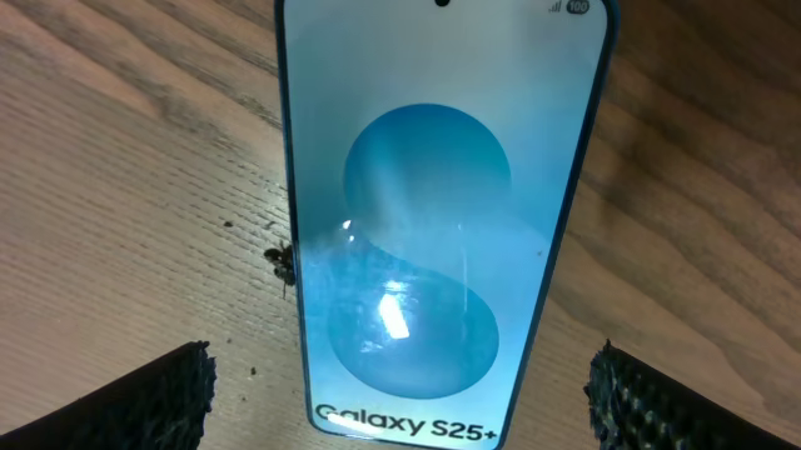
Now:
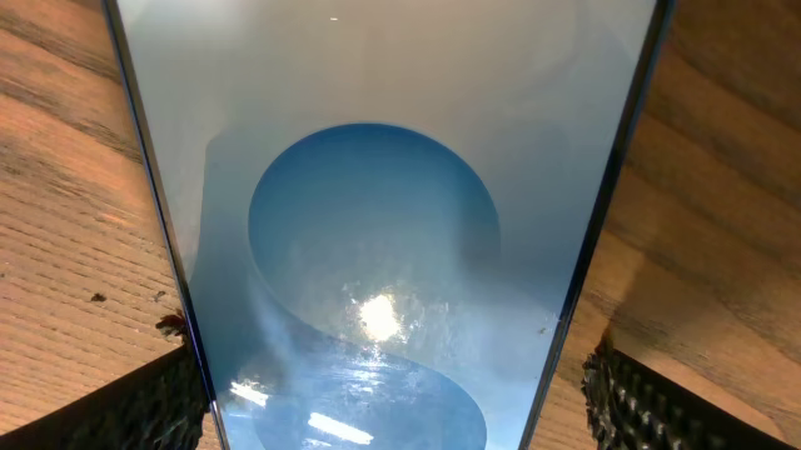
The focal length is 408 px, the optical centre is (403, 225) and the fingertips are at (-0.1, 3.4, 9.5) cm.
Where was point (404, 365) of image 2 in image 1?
[440, 279]
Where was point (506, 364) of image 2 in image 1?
[510, 281]
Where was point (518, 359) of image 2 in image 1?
[520, 277]
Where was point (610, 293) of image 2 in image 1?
[593, 235]
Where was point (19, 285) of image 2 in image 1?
[177, 213]
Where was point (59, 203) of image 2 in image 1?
[216, 153]
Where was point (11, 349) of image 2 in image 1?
[160, 262]
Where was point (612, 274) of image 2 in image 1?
[591, 219]
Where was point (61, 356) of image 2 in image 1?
[192, 270]
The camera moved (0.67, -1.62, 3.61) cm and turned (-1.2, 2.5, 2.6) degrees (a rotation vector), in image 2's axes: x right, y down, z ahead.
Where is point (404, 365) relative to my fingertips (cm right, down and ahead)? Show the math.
Match in image 1: (440, 279)
Lens distortion: small
With the camera's turn undone = (440, 279) rotated by (1.2, -2.5, -2.6) degrees = (424, 269)
Disparity in y = 269 - 365 = -96 px
Pixels from centre = 269 - 225 = 44 px
Depth = (focal length · move down - pixels from centre · move ahead) / disparity = (408 · (-1.62) - 44 · 3.61) / (-96) = (-660.96 - 158.84) / (-96) = -819.8 / (-96) = 8.5 cm
Right of the camera = (x - centre x) · depth / focal length = (404 - 403) · 8.5 / 408 = 0.0 cm
Down from the camera = (y - centre y) · depth / focal length = (365 - 225) · 8.5 / 408 = 2.9 cm
From the fingertips = (right, down, depth) - fingertips = (0.0, 2.9, 8.5) - (-0.1, 3.4, 9.5) = (0.1, -0.5, -1.0) cm
Between the fingers? yes
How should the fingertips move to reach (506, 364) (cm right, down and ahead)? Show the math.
Match in image 1: (510, 281)
Lens distortion: small
With the camera's turn undone = (510, 281) rotated by (1.2, -2.5, -2.6) degrees = (493, 267)
Disparity in y = 267 - 364 = -97 px
Pixels from centre = 267 - 225 = 42 px
Depth = (focal length · move down - pixels from centre · move ahead) / disparity = (408 · (-1.62) - 42 · 3.61) / (-97) = (-660.96 - 151.62) / (-97) = -812.58 / (-97) = 8.4 cm
Right of the camera = (x - centre x) · depth / focal length = (506 - 403) · 8.4 / 408 = 2.1 cm
Down from the camera = (y - centre y) · depth / focal length = (364 - 225) · 8.4 / 408 = 2.9 cm
From the fingertips = (right, down, depth) - fingertips = (2.1, 2.9, 8.4) - (-0.1, 3.4, 9.5) = (2.2, -0.5, -1.1) cm
Between the fingers? maybe
